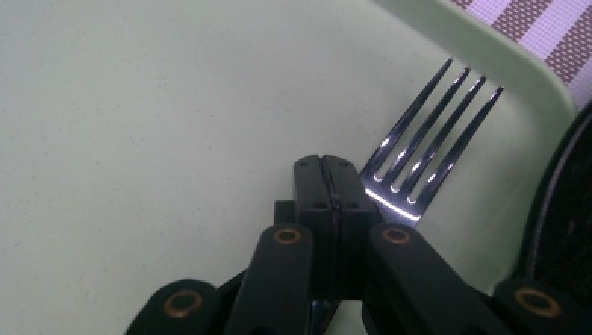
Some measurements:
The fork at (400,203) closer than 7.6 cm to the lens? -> no
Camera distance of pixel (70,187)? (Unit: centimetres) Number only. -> 12.1
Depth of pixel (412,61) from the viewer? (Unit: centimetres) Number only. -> 12.1
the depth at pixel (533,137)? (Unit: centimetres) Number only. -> 11.0
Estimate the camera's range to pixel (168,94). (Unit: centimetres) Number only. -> 12.5
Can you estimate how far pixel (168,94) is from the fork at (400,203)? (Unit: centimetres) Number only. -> 9.3
